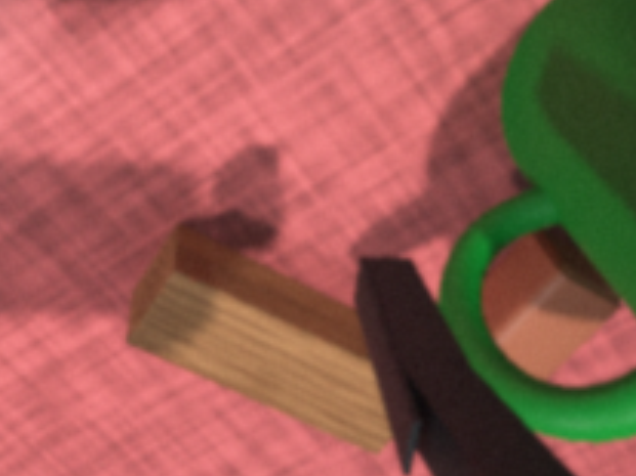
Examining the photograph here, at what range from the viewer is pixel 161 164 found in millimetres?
215

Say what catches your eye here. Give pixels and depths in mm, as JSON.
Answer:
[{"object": "plug", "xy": [545, 302], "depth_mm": 226}, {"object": "block", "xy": [259, 336], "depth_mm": 221}]

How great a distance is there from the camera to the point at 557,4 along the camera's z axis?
0.655 feet

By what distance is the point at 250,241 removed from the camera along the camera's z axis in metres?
0.233

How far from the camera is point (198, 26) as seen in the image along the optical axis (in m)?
0.194

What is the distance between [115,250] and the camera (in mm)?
228

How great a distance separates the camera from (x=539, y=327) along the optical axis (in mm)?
231

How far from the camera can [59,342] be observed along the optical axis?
244mm
